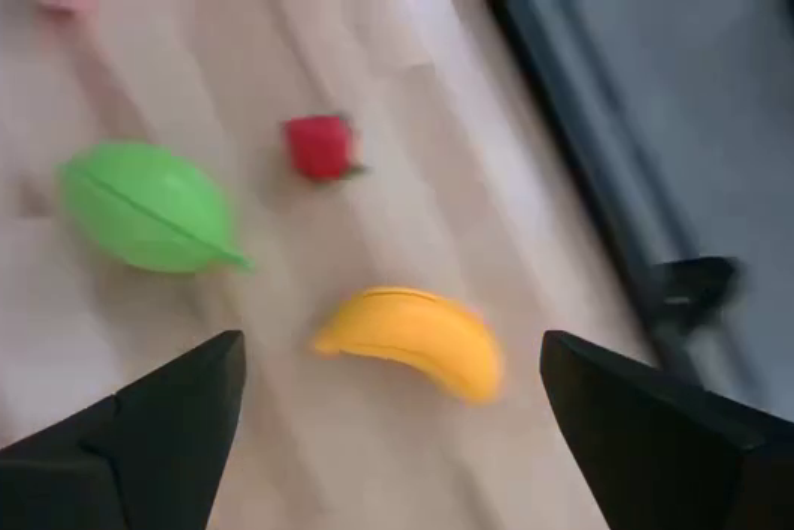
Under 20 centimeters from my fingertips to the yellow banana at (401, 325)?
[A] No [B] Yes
B
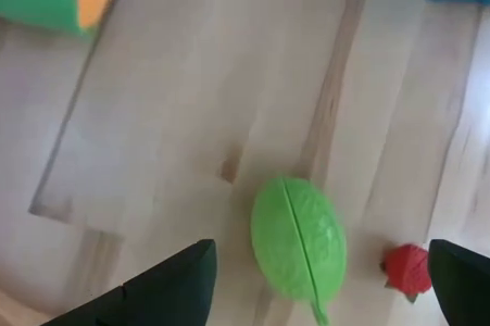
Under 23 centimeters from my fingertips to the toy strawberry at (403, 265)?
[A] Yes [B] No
A
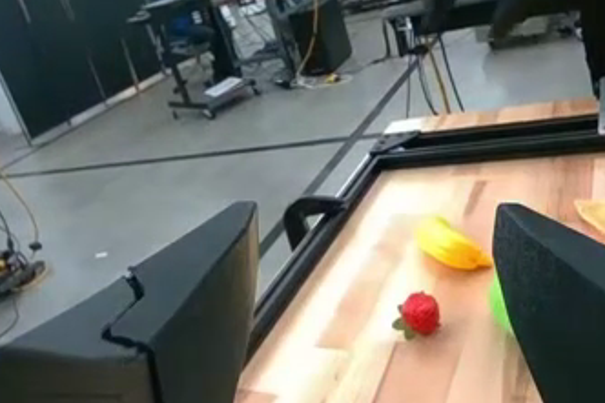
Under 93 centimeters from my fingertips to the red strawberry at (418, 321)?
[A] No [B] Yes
B
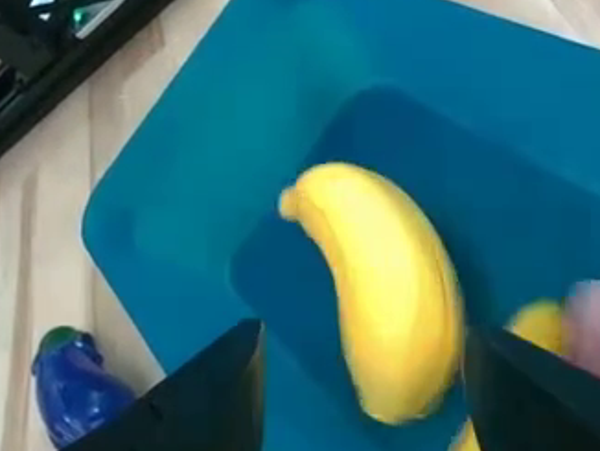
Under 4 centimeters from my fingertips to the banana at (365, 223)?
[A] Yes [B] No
B
